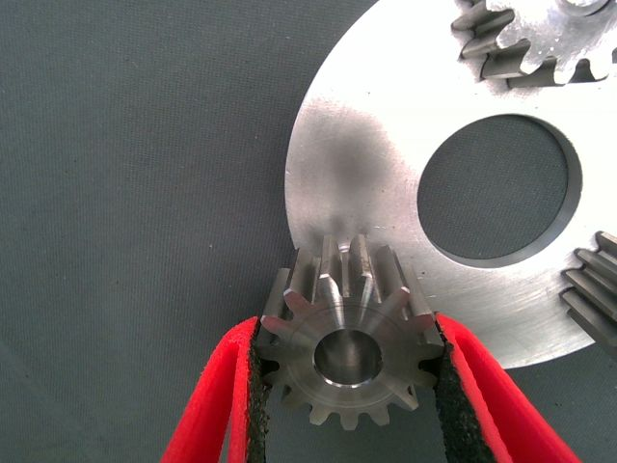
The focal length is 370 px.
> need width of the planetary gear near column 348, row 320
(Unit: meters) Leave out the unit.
0.037
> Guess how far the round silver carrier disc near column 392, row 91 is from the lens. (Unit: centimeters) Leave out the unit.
10.5
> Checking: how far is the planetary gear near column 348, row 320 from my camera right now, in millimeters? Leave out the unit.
82
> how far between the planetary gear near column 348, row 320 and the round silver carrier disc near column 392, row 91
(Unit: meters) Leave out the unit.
0.066
